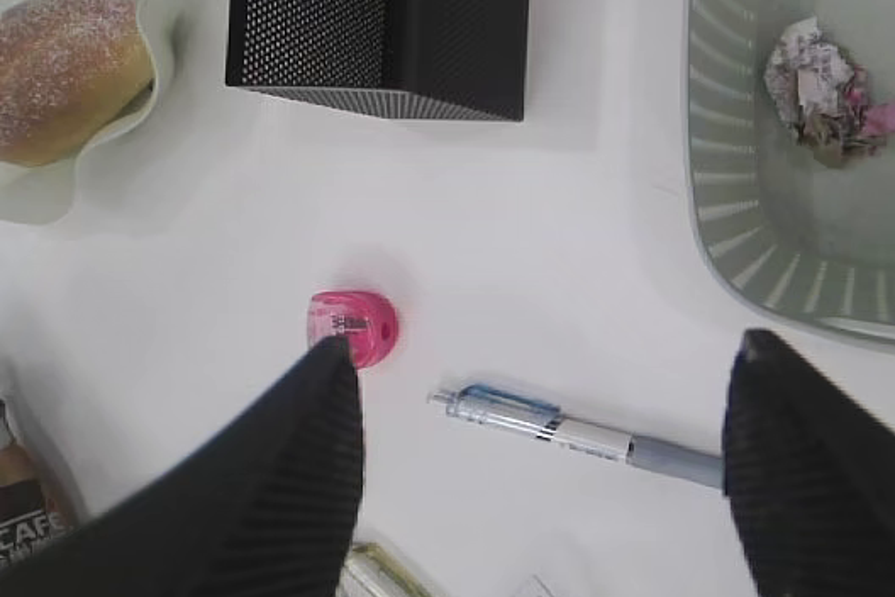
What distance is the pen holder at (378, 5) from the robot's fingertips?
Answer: Close to 0.297 metres.
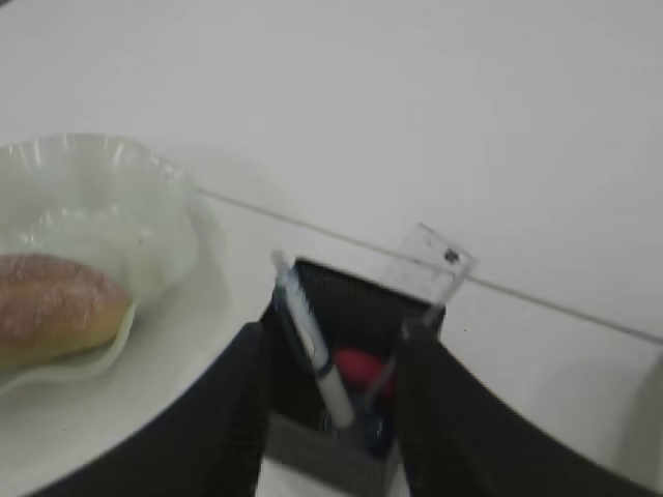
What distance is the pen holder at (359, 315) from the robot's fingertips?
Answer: Close to 0.130 metres.
